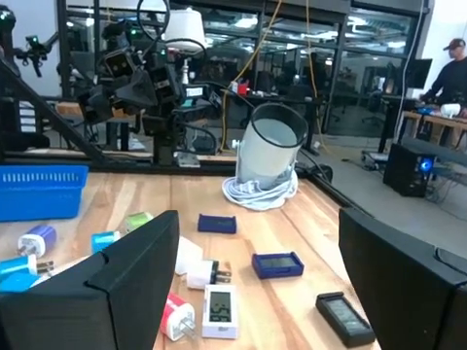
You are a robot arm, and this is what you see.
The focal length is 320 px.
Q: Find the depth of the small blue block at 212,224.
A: 0.508m
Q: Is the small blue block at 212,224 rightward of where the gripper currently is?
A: no
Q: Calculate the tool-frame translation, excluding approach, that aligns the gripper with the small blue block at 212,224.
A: left 0.048m / down 0.198m
